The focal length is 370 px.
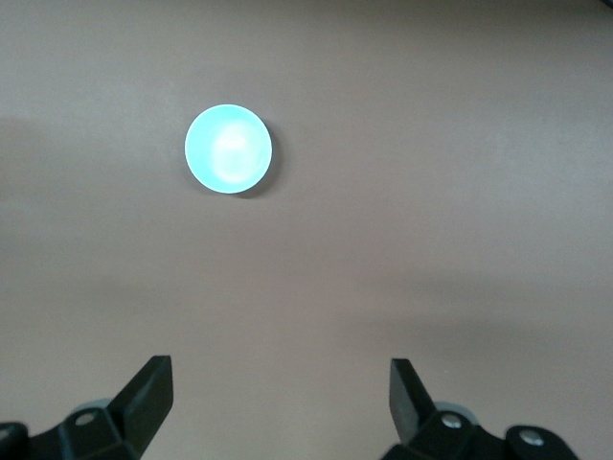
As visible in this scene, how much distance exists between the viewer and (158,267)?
1.895 ft

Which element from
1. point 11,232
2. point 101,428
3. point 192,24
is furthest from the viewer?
point 11,232

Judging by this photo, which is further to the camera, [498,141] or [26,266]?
[26,266]

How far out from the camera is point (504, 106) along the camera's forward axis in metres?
0.53

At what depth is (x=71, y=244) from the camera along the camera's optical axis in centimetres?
57.6

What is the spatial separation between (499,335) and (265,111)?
49.8 cm

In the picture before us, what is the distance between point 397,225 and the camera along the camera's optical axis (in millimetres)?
560

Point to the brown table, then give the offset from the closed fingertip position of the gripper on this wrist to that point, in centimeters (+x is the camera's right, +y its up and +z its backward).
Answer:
[451,202], offset (22.4, 10.3, -39.0)

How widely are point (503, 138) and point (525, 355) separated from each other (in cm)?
33.9

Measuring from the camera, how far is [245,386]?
599 millimetres

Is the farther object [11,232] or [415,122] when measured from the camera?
[11,232]

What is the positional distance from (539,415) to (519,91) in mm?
507

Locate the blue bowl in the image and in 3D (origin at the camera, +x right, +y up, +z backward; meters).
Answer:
(227, 149), at (-0.119, 0.120, -0.544)

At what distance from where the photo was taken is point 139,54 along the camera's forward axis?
53.8cm

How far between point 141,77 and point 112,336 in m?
0.41

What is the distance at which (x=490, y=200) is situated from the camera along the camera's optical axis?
1.810 ft

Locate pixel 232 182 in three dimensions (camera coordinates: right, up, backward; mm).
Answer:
(-112, 72, -543)

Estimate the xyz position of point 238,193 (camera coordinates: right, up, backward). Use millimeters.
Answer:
(-106, 58, -560)

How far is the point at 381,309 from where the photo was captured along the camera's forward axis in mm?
577
